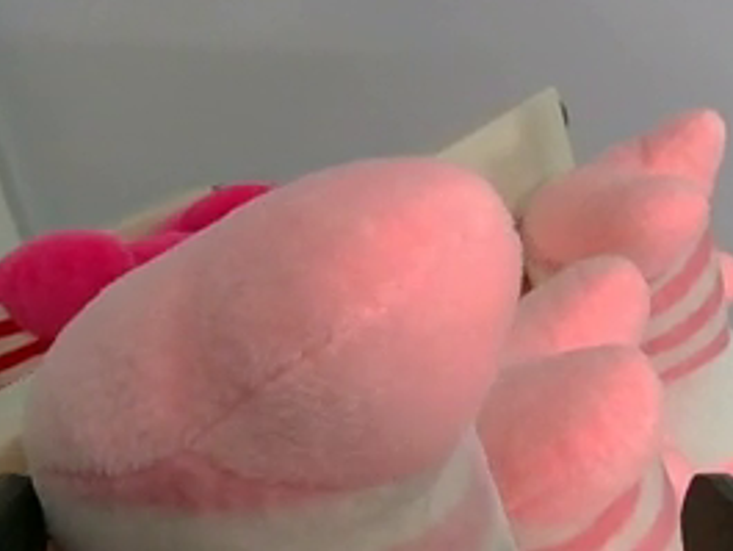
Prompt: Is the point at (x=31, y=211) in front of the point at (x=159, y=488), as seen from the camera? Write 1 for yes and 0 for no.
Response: 0

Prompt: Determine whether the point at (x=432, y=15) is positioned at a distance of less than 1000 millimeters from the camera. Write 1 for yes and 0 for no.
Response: 1

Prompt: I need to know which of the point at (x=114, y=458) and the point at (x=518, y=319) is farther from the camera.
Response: The point at (x=518, y=319)

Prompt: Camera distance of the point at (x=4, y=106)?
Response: 820 millimeters

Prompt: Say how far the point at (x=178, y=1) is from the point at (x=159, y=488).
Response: 675 millimeters

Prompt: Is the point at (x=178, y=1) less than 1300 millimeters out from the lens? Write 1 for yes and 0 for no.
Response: 1

